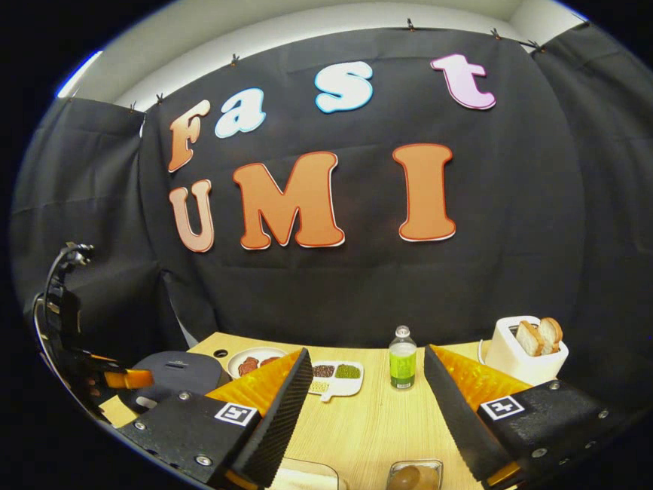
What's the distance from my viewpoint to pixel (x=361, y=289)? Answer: About 29.3in from the camera.
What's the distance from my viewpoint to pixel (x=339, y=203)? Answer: Depth: 28.5in.
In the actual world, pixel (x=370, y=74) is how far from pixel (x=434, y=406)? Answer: Roughly 44.4in.
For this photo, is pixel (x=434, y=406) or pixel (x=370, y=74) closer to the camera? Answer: Pixel (x=434, y=406) is closer to the camera.
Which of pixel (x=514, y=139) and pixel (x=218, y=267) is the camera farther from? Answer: My answer is pixel (x=218, y=267).
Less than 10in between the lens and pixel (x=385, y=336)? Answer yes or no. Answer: No
